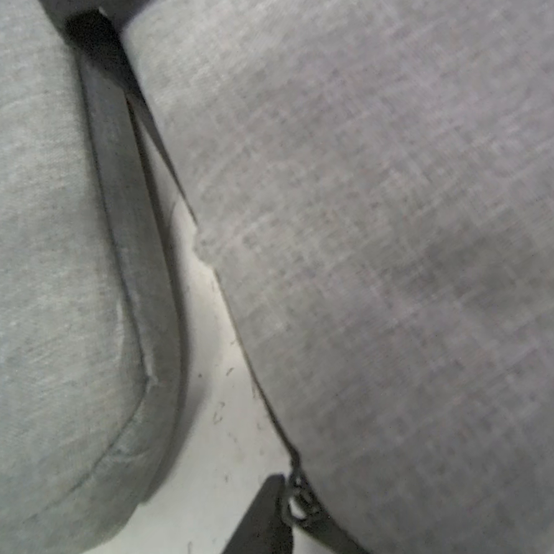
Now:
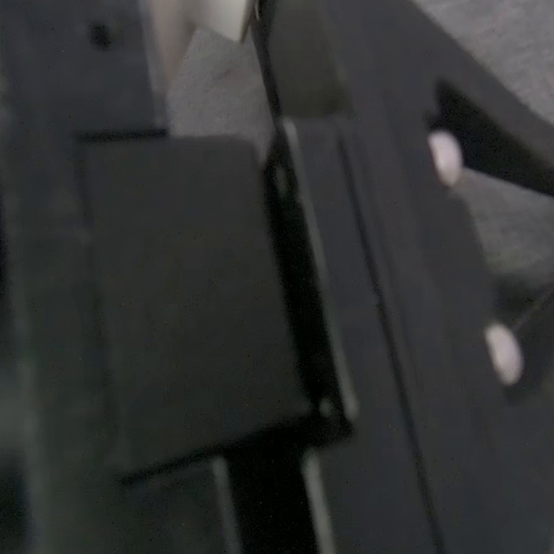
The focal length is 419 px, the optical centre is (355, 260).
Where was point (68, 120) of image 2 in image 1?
moved
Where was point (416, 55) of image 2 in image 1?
moved
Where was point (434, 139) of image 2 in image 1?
moved
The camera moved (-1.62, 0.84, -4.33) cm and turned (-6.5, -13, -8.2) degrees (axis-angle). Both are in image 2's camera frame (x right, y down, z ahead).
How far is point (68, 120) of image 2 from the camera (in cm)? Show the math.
Same point in image 1: it moved, so can't triangulate
Depth ≈ 5.0 cm
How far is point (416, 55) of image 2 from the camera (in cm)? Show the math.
Same point in image 1: it moved, so can't triangulate
Depth ≈ 7.1 cm
